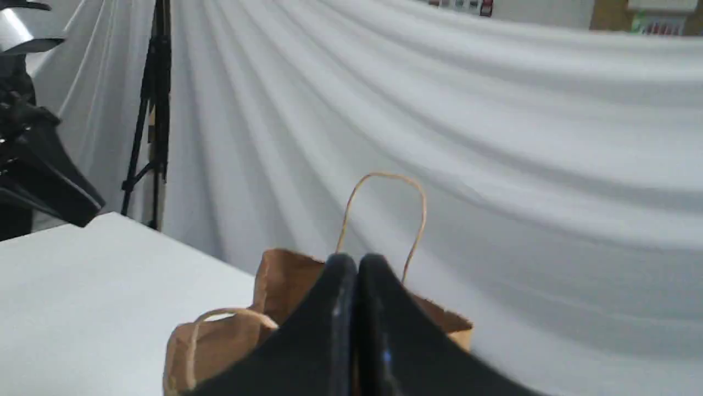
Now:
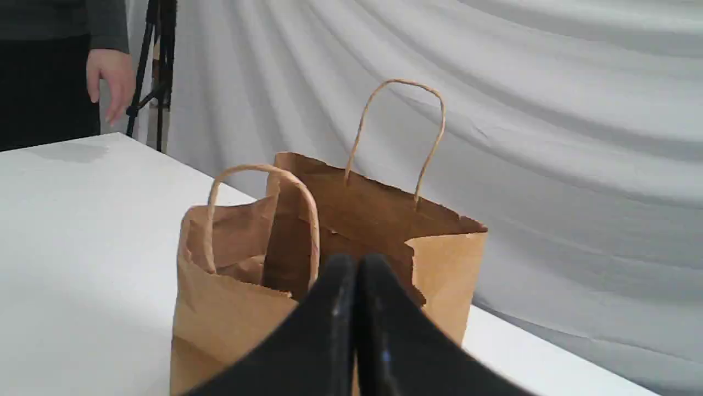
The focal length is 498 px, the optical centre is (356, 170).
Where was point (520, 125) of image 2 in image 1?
[510, 182]
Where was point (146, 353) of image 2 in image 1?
out of view
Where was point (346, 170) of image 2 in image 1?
hidden
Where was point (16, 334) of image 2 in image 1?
out of view
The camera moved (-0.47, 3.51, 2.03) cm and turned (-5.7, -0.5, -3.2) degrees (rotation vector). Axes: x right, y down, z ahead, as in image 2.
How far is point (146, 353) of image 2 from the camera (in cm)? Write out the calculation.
Same point in image 1: out of view, so can't triangulate
Estimated depth ≈ 55.6 cm
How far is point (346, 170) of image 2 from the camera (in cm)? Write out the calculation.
Same point in image 1: hidden, so can't triangulate
Estimated depth ≈ 47.0 cm
